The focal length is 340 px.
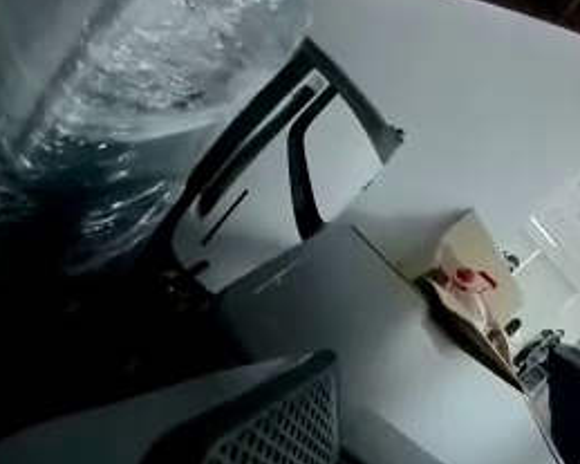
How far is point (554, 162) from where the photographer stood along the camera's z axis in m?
1.24

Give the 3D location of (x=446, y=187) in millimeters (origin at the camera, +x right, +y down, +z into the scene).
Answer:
(705, -201, 1444)

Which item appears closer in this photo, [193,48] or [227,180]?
[193,48]

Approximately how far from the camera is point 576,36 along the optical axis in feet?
3.34

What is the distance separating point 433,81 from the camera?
4.421ft

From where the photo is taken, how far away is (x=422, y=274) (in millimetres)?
970

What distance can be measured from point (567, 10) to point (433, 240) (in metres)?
1.27

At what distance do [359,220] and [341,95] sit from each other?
2.299 feet

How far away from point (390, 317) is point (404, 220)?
110.4 centimetres

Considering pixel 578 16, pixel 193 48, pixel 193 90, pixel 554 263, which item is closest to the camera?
pixel 193 48

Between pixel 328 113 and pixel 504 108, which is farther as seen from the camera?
pixel 504 108

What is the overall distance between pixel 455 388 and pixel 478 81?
1374mm

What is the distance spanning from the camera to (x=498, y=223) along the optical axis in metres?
1.41

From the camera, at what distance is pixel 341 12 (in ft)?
4.73

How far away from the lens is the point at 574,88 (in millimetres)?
1099

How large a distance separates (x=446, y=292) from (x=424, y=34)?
46.73 inches

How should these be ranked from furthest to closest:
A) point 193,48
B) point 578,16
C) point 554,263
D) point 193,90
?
1. point 554,263
2. point 578,16
3. point 193,90
4. point 193,48

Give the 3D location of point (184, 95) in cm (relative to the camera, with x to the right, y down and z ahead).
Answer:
(-15.4, -18.0, 48.0)

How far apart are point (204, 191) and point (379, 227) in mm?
801

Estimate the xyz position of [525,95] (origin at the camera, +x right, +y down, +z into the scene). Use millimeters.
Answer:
(1031, -635, 1205)

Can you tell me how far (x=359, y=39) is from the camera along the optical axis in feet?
4.69

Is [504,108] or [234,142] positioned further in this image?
[504,108]

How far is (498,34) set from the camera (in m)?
1.17
